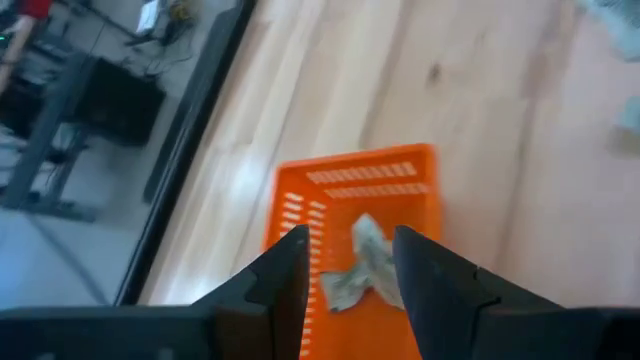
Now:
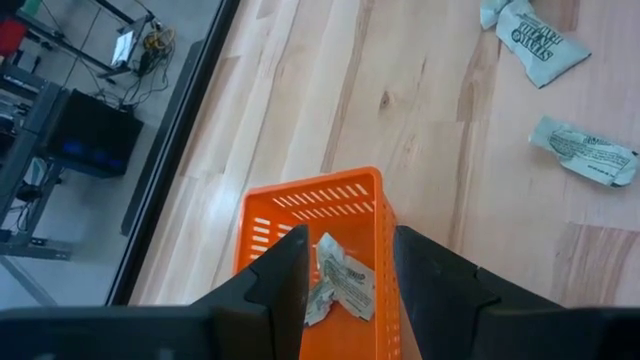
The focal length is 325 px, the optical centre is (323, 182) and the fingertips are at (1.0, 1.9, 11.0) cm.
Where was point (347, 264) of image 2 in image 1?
[387, 249]
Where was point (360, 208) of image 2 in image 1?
[406, 189]
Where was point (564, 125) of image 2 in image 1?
out of view
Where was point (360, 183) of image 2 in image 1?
[409, 161]
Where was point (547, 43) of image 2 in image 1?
out of view
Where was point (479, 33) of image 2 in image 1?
out of view
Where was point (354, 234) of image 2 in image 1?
[397, 216]
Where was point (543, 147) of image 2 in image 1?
[631, 130]
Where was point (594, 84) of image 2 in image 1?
out of view
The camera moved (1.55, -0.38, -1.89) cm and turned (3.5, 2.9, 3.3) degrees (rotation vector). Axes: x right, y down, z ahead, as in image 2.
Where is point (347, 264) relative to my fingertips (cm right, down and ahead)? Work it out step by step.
In image 1: (387, 249)
Lens distortion: small
Without the rotation = (387, 249) rotated by (-3.5, -2.9, -3.3) degrees = (375, 266)
Parallax in x = 375 - 347 = 28 px
Pixels from centre = 375 - 323 = 52 px
Depth = (focal length × move right - pixels from centre × move ahead) / parallax = (325 × 1.55 - 52 × (-1.89)) / 28 = (503.75 - (-98.28)) / 28 = 602.03 / 28 = 21.5 cm
Right of the camera = (x - centre x) × depth / focal length = (347 - 323) × 21.5 / 325 = 1.6 cm
Down from the camera = (y - centre y) × depth / focal length = (264 - 182) × 21.5 / 325 = 5.4 cm
From the fingertips = (right, down, depth) - fingertips = (1.6, 5.4, 21.5) - (1.0, 1.9, 11.0) = (0.6, 3.5, 10.5) cm
Between the fingers? no
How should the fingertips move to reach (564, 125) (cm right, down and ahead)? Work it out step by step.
In image 1: out of view, so can't triangulate
Depth ≈ 19.3 cm
Right of the camera ≈ 14.5 cm
Down from the camera ≈ -3.5 cm
From the fingertips = (right, down, depth) - fingertips = (14.5, -3.5, 19.3) - (1.0, 1.9, 11.0) = (13.5, -5.4, 8.3) cm
Between the fingers? no
